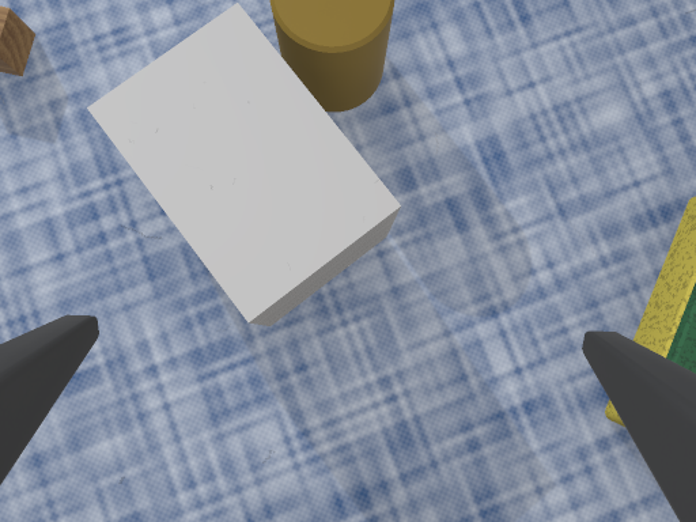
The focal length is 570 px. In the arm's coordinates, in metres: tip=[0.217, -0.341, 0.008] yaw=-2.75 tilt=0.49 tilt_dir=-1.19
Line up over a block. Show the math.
Block: pixel (248, 166)
Where the gripper would land: (340, 335)
Gap right in the picture ≈ -0.030 m
Gap up in the picture ≈ 0.051 m
Picture right, in the arm's axes = (cos(yaw), sin(yaw)) = (cos(-2.75), sin(-2.75)) = (-0.924, -0.382)
Picture up, in the arm's axes = (-sin(yaw), cos(yaw)) = (0.382, -0.924)
Move = gap right * picture right + gap up * picture up = -0.030 * (-0.924, -0.382) + 0.051 * (0.382, -0.924) = (0.047, -0.036) m
Goal = tip + move = (0.217, -0.341) + (0.047, -0.036) = (0.264, -0.377) m
Distance to move = sqrt(0.047^2 + (-0.036)^2) = 0.059 m
Lined up before the move (within 0.02 m)? 0.059 >= 0.02, so no
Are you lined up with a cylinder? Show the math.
Cylinder: pixel (335, 46)
Where the gripper would land: (340, 335)
Gap right in the picture ≈ -0.004 m
Gap up in the picture ≈ 0.093 m
Picture right, in the arm's axes = (cos(yaw), sin(yaw)) = (cos(-2.75), sin(-2.75)) = (-0.924, -0.382)
Picture up, in the arm's axes = (-sin(yaw), cos(yaw)) = (0.382, -0.924)
Move = gap right * picture right + gap up * picture up = -0.004 * (-0.924, -0.382) + 0.093 * (0.382, -0.924) = (0.039, -0.084) m
Goal = tip + move = (0.217, -0.341) + (0.039, -0.084) = (0.256, -0.425) m
Distance to move = sqrt(0.039^2 + (-0.084)^2) = 0.093 m
Lined up (within 0.02 m)? 0.093 >= 0.02, so no
